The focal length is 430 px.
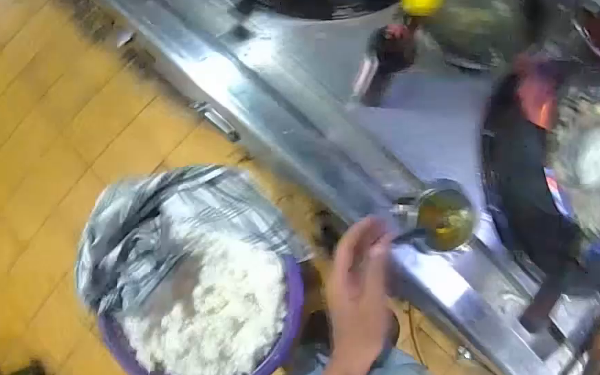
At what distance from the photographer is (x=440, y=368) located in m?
1.296

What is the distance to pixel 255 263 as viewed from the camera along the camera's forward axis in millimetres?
736

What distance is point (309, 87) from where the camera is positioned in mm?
741

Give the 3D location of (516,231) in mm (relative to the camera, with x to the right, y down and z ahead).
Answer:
(368, 67, 657)

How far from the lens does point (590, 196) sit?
654 millimetres

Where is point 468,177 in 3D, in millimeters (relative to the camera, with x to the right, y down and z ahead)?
(285, -22, 684)

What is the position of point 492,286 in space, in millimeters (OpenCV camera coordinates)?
(351, 175, 706)

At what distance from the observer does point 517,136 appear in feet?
2.190

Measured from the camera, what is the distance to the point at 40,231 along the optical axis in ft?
4.132

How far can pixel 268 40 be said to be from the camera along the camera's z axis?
73.9cm

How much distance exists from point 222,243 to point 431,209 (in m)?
0.363

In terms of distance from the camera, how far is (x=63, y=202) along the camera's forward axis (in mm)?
1260

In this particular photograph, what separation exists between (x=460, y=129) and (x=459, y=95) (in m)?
0.062

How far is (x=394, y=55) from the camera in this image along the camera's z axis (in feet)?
1.867
